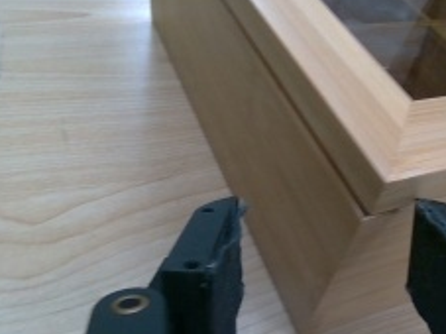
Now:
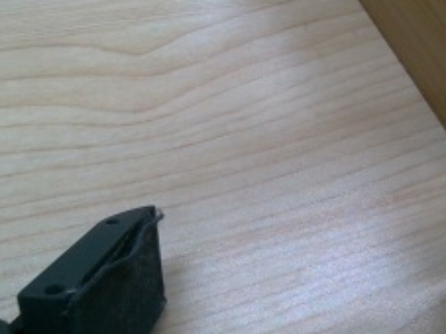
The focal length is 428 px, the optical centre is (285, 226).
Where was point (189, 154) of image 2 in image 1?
[66, 317]
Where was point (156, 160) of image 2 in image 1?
[37, 323]
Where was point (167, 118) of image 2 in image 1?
[52, 284]
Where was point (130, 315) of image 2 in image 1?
on the gripper
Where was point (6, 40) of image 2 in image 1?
out of view
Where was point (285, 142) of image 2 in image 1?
hidden
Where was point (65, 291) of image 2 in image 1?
on the gripper
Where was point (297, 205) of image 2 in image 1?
out of view
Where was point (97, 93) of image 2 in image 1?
out of view
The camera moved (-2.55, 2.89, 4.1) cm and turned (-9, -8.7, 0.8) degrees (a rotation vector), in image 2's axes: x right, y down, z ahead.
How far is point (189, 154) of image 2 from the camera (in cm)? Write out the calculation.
Match in image 1: (66, 317)
Lens distortion: small
With the camera's turn undone = (66, 317) rotated by (9, 8.7, -0.8) degrees = (147, 247)
Shift in y = 247 - 154 = 93 px
Pixels from centre = 247 - 226 = 21 px
Depth = (focal length × move down - pixels from centre × move ahead) / shift = (428 × 2.89 - 21 × 4.1) / 93 = (1236.92 - 86.1) / 93 = 1150.82 / 93 = 12.4 cm
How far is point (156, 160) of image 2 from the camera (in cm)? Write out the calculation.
Match in image 1: (37, 323)
Lens distortion: small
With the camera's turn undone = (37, 323) rotated by (9, 8.7, -0.8) degrees = (122, 253)
Shift in y = 253 - 160 = 93 px
Pixels from centre = 253 - 226 = 27 px
Depth = (focal length × move down - pixels from centre × move ahead) / shift = (428 × 2.89 - 27 × 4.1) / 93 = (1236.92 - 110.7) / 93 = 1126.22 / 93 = 12.1 cm
